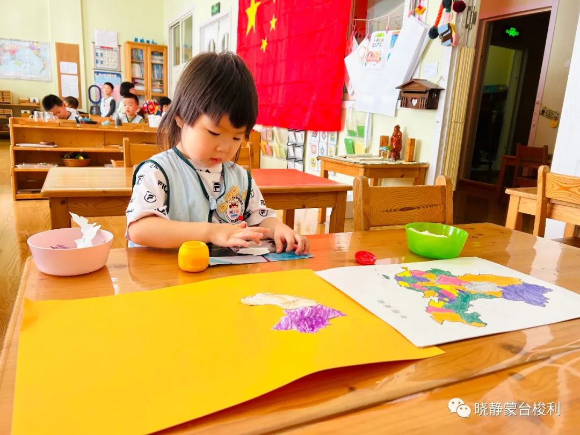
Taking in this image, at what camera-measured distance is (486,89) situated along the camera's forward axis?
6297mm

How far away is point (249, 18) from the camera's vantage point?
17.4 ft

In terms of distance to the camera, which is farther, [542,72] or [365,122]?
[542,72]

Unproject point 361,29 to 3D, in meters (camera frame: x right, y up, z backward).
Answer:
(0.60, 1.58, -3.65)

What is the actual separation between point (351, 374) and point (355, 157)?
294 centimetres

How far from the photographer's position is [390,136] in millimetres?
3455

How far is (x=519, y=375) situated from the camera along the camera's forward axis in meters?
0.49

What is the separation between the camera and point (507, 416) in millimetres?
422

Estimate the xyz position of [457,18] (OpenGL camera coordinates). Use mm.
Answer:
(1110, 1316, -2865)

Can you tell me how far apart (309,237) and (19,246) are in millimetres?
2343

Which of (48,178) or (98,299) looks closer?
(98,299)

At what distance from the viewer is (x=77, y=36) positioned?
27.7 ft

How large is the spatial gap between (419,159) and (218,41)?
4.23 metres

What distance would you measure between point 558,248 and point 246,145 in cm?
216

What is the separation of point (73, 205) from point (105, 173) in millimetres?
372

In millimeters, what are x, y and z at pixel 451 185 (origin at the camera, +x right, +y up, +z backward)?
(497, 100, -1333)

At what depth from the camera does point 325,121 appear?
3.96 metres

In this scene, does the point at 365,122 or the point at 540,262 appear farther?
the point at 365,122

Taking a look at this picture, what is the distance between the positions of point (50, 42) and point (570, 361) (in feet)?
32.8

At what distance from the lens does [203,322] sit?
1.83ft

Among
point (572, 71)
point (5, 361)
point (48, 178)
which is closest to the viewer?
point (5, 361)

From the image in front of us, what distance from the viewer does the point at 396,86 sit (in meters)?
3.28

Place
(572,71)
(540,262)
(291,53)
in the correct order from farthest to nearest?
(291,53) → (572,71) → (540,262)
